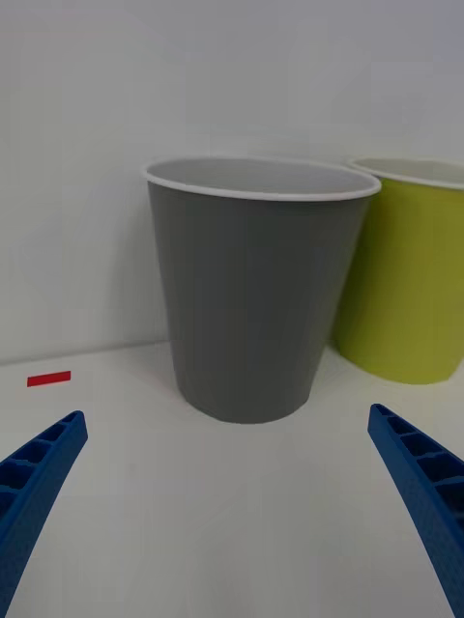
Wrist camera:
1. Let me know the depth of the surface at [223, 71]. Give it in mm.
379
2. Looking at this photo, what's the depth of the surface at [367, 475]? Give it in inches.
12.9
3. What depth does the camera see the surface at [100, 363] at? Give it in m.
0.457
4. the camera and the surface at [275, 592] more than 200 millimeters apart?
yes
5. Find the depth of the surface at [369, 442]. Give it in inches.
14.2
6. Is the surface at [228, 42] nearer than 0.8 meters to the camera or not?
yes
